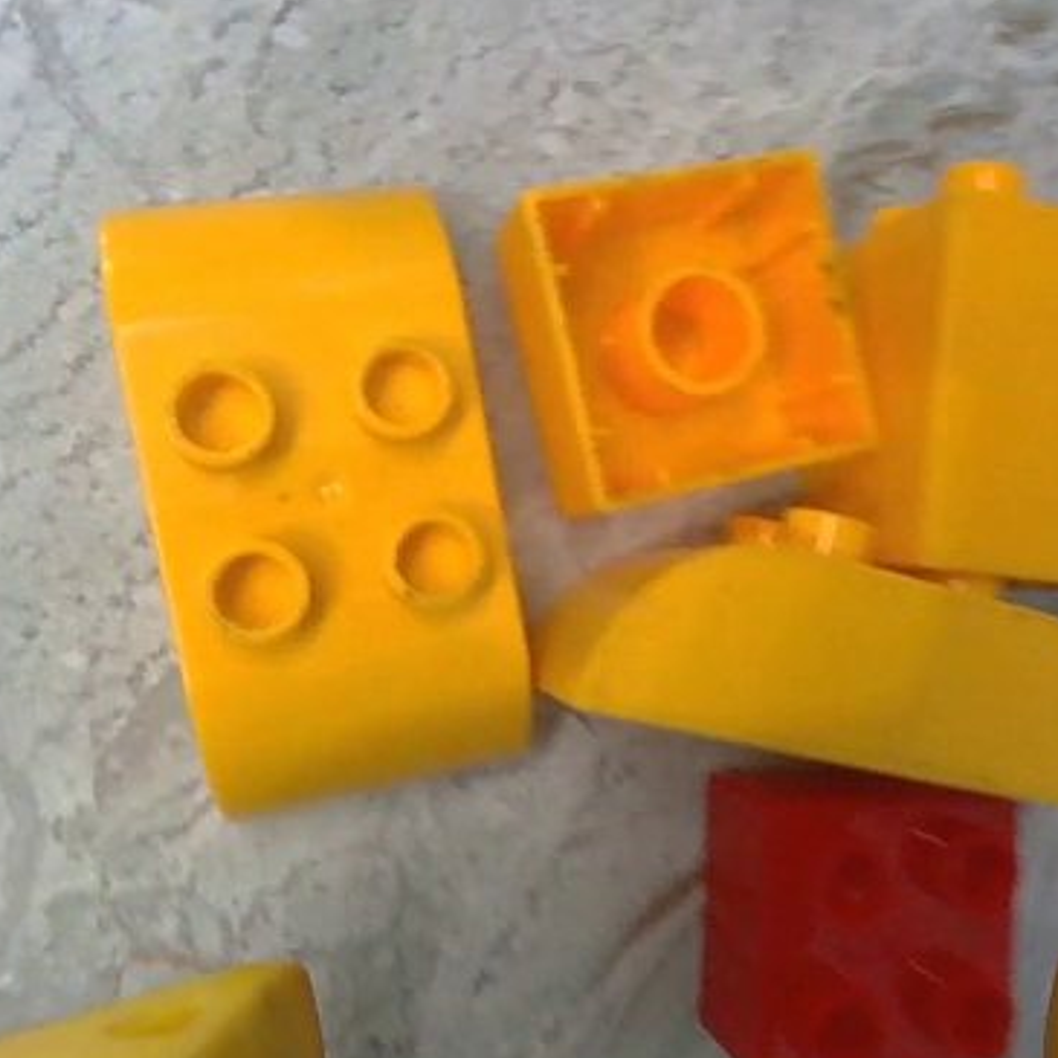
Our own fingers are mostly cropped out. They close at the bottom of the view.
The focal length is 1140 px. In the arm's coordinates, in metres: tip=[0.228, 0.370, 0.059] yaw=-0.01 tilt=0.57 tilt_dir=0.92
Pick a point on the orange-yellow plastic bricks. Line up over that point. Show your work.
Orange-yellow plastic bricks: at (314, 494)
Spot straight below the gripper: (556, 887)
Offset right in the image ≈ -0.027 m
Offset up in the image ≈ 0.045 m
Image right, in the arm's axes = (cos(yaw), sin(yaw)) = (cos(-0.01), sin(-0.01)) = (1.000, -0.010)
Image up, in the arm's axes = (-sin(yaw), cos(yaw)) = (0.010, 1.000)
Move = offset right × image right + offset up × image up = -0.027 × (1.000, -0.010) + 0.045 × (0.010, 1.000) = (-0.027, 0.045) m
Goal = tip + move = (0.228, 0.370) + (-0.027, 0.045) = (0.201, 0.415) m
Distance to move = √((-0.027)² + 0.045²) = 0.052 m
Lined up before the move (within 0.02 m)? 0.052 ≥ 0.02, so no
